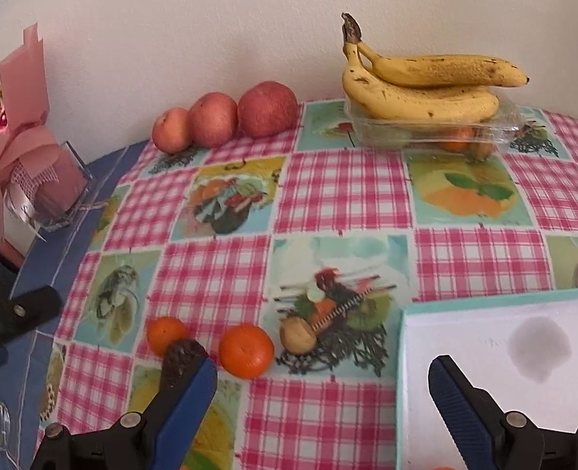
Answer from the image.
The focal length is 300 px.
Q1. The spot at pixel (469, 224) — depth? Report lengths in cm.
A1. roughly 22 centimetres

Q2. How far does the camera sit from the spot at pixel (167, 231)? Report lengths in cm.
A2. roughly 32 centimetres

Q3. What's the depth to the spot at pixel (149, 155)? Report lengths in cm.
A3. roughly 46 centimetres

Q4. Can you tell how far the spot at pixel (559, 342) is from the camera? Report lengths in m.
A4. roughly 0.14 metres

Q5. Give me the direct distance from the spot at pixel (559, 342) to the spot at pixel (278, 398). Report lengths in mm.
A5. roughly 220 millimetres

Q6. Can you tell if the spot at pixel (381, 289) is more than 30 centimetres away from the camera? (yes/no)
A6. no

